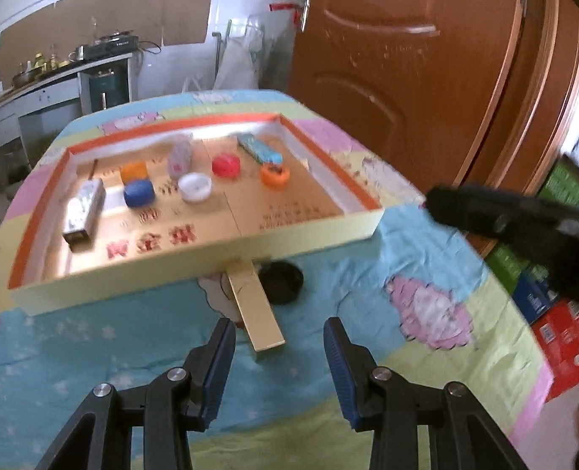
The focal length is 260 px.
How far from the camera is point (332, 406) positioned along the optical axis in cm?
11.9

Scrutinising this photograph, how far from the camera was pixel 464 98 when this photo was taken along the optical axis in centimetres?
40.2

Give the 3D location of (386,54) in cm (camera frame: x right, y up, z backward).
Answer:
(26.1, 49.2, -53.6)

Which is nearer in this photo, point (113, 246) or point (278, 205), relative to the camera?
point (113, 246)

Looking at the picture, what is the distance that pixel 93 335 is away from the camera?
12.0 centimetres

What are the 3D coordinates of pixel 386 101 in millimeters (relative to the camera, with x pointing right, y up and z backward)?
(260, 364, -597)

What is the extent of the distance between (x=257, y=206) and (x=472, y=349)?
0.223 m

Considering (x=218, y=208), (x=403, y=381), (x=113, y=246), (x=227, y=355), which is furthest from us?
(x=218, y=208)

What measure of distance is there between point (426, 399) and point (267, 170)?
0.756ft

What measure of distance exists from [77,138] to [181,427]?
489mm

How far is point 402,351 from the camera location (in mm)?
149

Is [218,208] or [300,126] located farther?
[300,126]

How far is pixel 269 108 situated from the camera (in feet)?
1.557

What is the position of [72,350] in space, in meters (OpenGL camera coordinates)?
(-0.137, -0.069, -0.107)

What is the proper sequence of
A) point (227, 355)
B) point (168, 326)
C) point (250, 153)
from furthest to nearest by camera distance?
point (250, 153) → point (168, 326) → point (227, 355)

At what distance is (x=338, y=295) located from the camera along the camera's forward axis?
0.571 feet

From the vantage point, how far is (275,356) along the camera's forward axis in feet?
0.446

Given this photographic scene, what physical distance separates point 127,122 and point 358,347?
49.1cm

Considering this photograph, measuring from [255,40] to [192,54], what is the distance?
71.4cm

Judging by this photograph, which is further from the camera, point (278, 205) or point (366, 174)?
point (366, 174)

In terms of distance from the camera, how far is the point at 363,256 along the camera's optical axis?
0.669ft

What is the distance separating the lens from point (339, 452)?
0.099 metres

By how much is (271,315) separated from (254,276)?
0.029m
